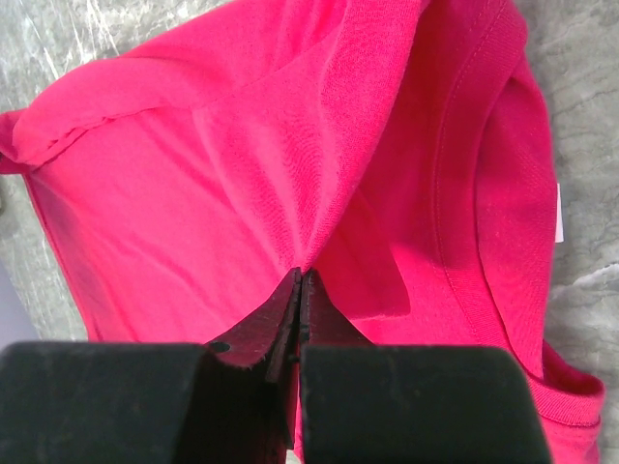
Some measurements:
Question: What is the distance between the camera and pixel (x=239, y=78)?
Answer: About 22.2 centimetres from the camera.

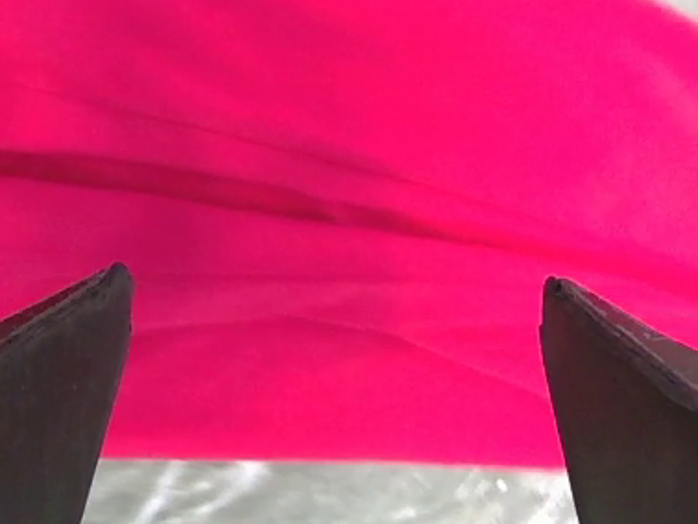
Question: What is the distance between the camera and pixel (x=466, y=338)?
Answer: About 27.5 centimetres from the camera.

